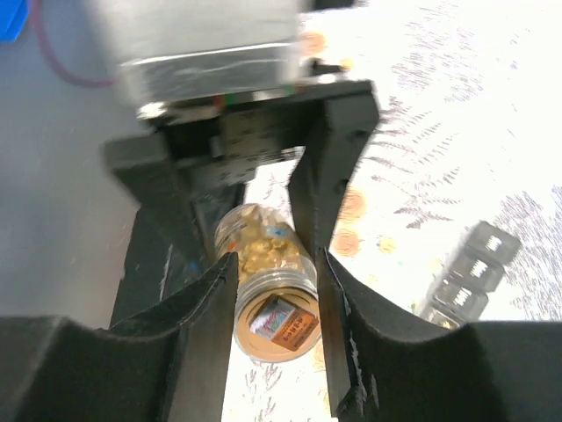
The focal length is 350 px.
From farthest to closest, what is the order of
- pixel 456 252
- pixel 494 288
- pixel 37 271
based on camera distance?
pixel 37 271
pixel 456 252
pixel 494 288

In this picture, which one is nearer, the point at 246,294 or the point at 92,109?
the point at 246,294

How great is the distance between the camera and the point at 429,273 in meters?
0.32

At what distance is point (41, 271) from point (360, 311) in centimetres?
45.9

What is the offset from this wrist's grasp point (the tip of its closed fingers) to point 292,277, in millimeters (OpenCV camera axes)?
(6, 6, -7)

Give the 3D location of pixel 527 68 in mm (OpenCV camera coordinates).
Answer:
(259, -154, 359)

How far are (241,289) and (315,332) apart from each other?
3.6cm

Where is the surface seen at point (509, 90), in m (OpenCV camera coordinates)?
(0.239, -0.130, 0.357)

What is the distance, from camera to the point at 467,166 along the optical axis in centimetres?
34.4

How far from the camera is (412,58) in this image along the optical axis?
39.1 cm

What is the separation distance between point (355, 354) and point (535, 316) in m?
0.31

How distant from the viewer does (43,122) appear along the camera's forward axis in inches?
19.08

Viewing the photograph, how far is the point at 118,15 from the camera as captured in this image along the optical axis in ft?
0.20

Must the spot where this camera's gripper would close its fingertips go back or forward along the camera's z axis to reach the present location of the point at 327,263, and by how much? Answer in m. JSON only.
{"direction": "back", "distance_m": 0.023}

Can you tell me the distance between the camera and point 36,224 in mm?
438

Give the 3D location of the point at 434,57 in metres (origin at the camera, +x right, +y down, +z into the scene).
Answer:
(0.172, -0.177, 0.385)

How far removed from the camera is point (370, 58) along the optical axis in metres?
0.40

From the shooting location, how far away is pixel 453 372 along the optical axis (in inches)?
1.51

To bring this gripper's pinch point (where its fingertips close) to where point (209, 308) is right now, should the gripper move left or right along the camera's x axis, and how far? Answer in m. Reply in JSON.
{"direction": "left", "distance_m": 0.017}

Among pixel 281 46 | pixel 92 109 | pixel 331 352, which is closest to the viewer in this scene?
pixel 281 46

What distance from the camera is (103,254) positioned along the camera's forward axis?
40.4cm

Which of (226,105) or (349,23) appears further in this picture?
(349,23)

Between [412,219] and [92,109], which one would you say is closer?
[412,219]

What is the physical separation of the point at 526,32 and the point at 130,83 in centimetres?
45.5

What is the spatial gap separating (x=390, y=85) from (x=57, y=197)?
434mm

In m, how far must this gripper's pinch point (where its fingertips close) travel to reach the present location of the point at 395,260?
0.22

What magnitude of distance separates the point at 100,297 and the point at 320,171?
0.35m
